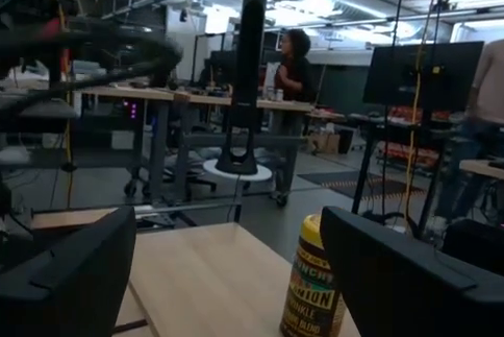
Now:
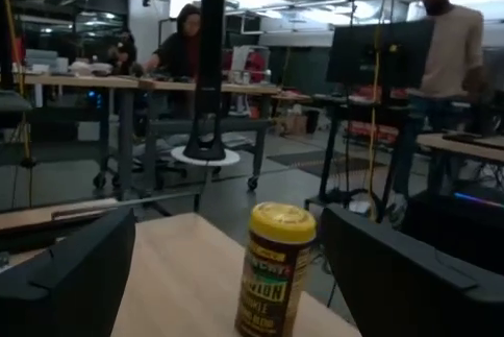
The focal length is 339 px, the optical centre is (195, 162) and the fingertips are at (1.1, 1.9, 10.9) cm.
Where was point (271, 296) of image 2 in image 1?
[319, 303]
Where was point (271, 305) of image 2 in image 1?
[318, 311]
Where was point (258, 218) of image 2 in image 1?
[310, 227]
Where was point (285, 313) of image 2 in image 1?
[332, 320]
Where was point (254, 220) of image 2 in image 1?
[306, 229]
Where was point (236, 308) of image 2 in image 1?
[282, 312]
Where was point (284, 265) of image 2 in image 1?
[331, 274]
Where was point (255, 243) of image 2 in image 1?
[305, 251]
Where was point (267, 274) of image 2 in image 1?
[315, 282]
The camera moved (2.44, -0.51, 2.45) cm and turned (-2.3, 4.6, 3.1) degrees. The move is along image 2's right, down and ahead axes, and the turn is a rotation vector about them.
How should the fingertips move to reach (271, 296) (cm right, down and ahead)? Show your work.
In image 1: (319, 303)
Lens distortion: small
With the camera's turn undone = (319, 303) rotated by (2.3, -4.6, -3.1) degrees = (294, 278)
Parallax in x = 294 − 271 = 23 px
Pixels from centre = 294 − 195 = 99 px
Depth = (focal length × move right − pixels from centre × move ahead) ÷ parallax = (339 × 2.44 − 99 × 2.45) ÷ 23 = (827.16 − 242.55) ÷ 23 = 584.61 ÷ 23 = 25.4 cm
Right of the camera = (x − centre x) × depth ÷ focal length = (271 − 195) × 25.4 ÷ 339 = 5.7 cm
Down from the camera = (y − centre y) × depth ÷ focal length = (296 − 162) × 25.4 ÷ 339 = 10.0 cm
Offset = (right, down, depth) − fingertips = (5.7, 10.0, 25.4) − (1.1, 1.9, 10.9) = (4.6, 8.1, 14.5) cm
Between the fingers? no
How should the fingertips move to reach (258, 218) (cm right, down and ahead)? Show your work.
In image 1: (310, 227)
Lens distortion: small
With the camera's turn undone = (310, 227) rotated by (2.3, -4.6, -3.1) degrees = (283, 206)
Parallax in x = 283 − 258 = 25 px
Pixels from centre = 283 − 195 = 88 px
Depth = (focal length × move right − pixels from centre × move ahead) ÷ parallax = (339 × 2.44 − 88 × 2.45) ÷ 25 = (827.16 − 215.6) ÷ 25 = 611.56 ÷ 25 = 24.5 cm
Right of the camera = (x − centre x) × depth ÷ focal length = (258 − 195) × 24.5 ÷ 339 = 4.6 cm
Down from the camera = (y − centre y) × depth ÷ focal length = (218 − 162) × 24.5 ÷ 339 = 4.0 cm
Offset = (right, down, depth) − fingertips = (4.6, 4.0, 24.5) − (1.1, 1.9, 10.9) = (3.5, 2.1, 13.6) cm
Between the fingers? no
